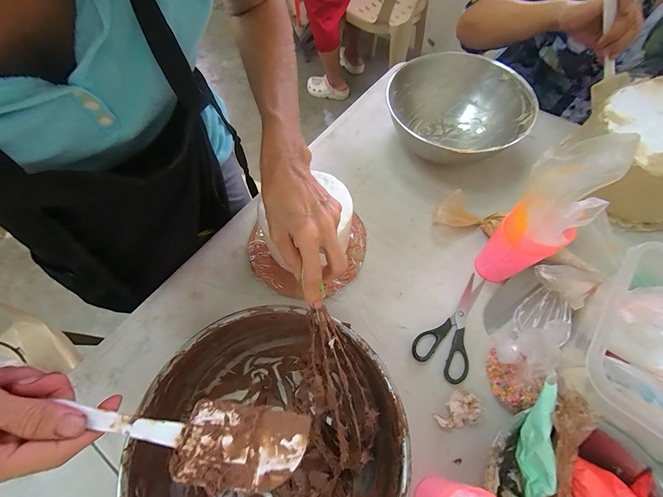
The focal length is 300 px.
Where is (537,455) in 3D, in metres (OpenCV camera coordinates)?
(0.214, 0.215, 0.308)

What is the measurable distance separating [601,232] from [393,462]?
1.364 ft

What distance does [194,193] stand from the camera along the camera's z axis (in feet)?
1.341

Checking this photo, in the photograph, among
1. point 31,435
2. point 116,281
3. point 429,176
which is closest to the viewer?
point 31,435

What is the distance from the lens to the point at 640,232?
0.497 meters

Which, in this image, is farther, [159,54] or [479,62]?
[479,62]

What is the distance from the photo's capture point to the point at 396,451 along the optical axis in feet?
0.922

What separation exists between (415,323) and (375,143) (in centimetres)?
37.1

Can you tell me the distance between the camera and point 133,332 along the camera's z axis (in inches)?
16.14

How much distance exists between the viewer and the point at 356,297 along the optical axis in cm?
43.7

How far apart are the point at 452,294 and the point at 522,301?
9.2cm

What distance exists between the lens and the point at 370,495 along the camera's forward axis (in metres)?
0.293

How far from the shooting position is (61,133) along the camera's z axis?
19.4 centimetres

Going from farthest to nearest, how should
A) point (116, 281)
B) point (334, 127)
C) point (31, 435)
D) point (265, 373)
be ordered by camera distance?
point (334, 127) > point (116, 281) > point (265, 373) > point (31, 435)

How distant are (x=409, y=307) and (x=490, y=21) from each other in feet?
2.300

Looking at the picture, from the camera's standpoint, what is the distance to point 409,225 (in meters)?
0.499

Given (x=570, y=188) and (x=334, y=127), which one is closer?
(x=570, y=188)

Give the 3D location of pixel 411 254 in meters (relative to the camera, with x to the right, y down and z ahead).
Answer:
(0.129, 0.010, 0.478)

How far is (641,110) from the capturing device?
0.468m

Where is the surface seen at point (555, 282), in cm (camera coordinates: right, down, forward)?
(28.9, 4.3, 38.2)

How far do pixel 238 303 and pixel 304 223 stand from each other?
0.228 meters

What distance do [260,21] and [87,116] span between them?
0.630 feet

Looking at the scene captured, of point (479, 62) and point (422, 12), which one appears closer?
point (479, 62)
